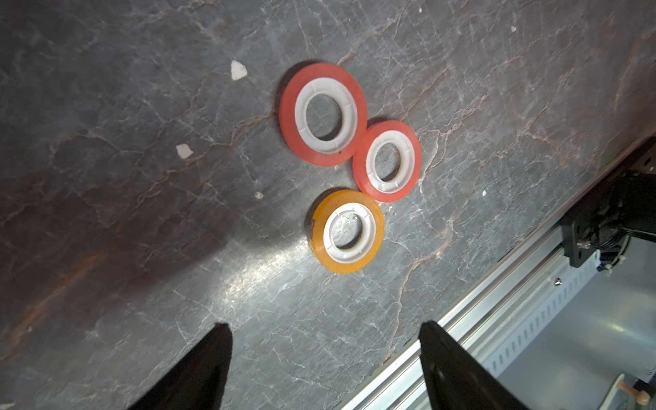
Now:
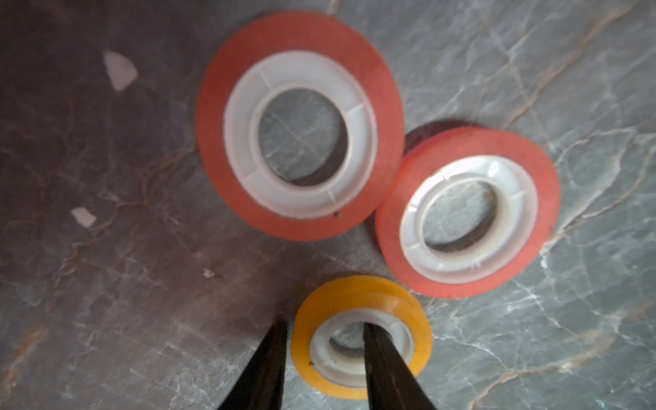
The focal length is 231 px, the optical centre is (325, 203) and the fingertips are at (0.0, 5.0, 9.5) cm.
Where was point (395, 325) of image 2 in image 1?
[368, 216]
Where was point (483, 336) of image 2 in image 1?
[402, 236]
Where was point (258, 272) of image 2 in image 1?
[289, 194]
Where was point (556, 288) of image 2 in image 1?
[427, 204]
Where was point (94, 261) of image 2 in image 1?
[179, 185]
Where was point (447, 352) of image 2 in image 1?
[387, 249]
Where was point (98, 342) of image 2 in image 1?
[154, 261]
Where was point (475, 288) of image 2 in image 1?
[397, 197]
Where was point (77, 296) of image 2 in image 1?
[152, 216]
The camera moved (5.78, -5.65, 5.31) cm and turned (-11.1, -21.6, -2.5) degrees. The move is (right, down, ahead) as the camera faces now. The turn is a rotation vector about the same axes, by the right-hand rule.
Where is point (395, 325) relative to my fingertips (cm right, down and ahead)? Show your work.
Same point in image 1: (368, 216)
Lens distortion: small
Corrected for the turn = (368, 216) rotated by (11.1, 21.6, 2.5) degrees = (472, 173)
Shift in y = 173 - 325 = -152 px
Pixels from centre = 173 - 203 = -30 px
Depth = (focal length · move down - pixels from centre · move ahead) / shift = (231 · (-5.65) - (-30) · 5.31) / (-152) = (-1305.15 - (-159.3)) / (-152) = -1145.85 / (-152) = 7.5 cm
Right of the camera ≈ 2.3 cm
Down from the camera ≈ 3.8 cm
From the fingertips = (right, down, depth) - fingertips = (2.3, 3.8, 7.5) - (0.0, 5.0, 9.5) = (2.3, -1.2, -2.0) cm
If I closed now, would that point be between the fingertips? no
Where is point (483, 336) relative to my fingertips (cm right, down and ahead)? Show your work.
Same point in image 1: (402, 236)
Lens distortion: small
Corrected for the turn = (402, 236) rotated by (11.1, 21.6, 2.5) degrees = (516, 199)
Shift in y = 199 - 336 = -137 px
Pixels from centre = 199 - 203 = -4 px
Depth = (focal length · move down - pixels from centre · move ahead) / shift = (231 · (-5.65) - (-4) · 5.31) / (-137) = (-1305.15 - (-21.24)) / (-137) = -1283.91 / (-137) = 9.4 cm
Right of the camera ≈ 6.5 cm
Down from the camera ≈ 5.1 cm
From the fingertips = (right, down, depth) - fingertips = (6.5, 5.1, 9.4) - (0.0, 5.0, 9.5) = (6.5, 0.1, -0.1) cm
If I closed now, would that point be between the fingertips? no
